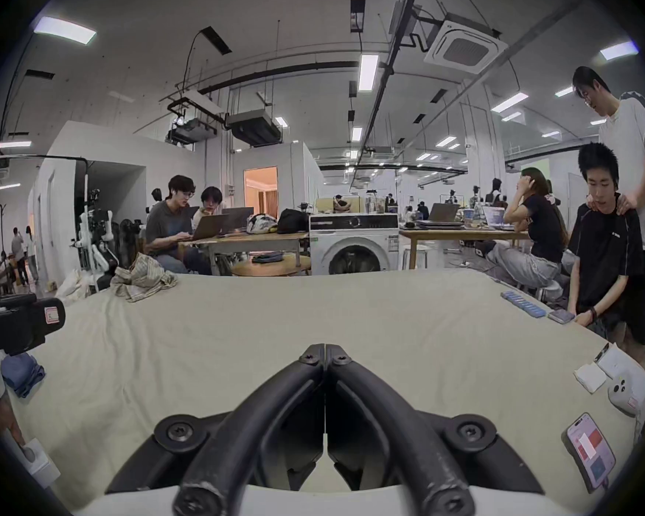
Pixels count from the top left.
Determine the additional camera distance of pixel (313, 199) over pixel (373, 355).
Around 21.1 ft.
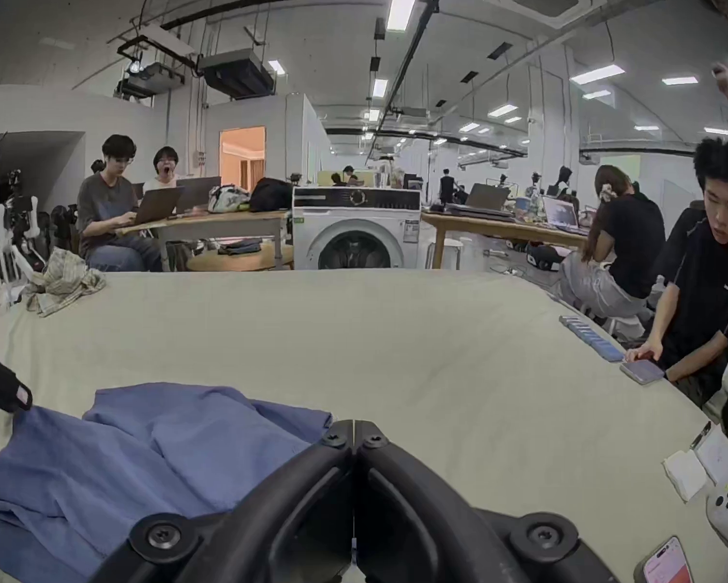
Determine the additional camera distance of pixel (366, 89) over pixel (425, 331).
Around 18.4 ft.
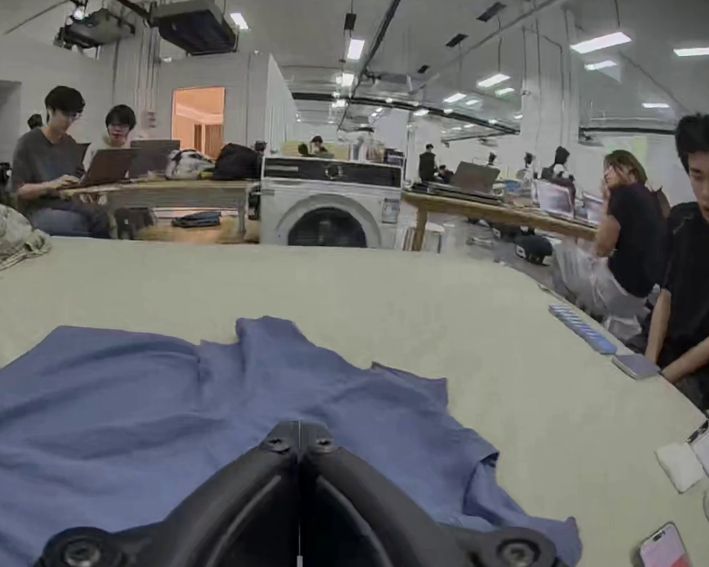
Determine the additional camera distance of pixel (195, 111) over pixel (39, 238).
Around 14.3 ft.
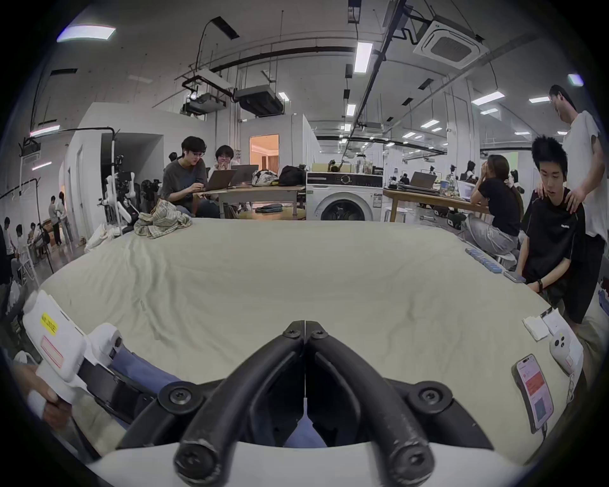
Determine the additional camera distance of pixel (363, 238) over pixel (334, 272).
Around 0.8 ft.
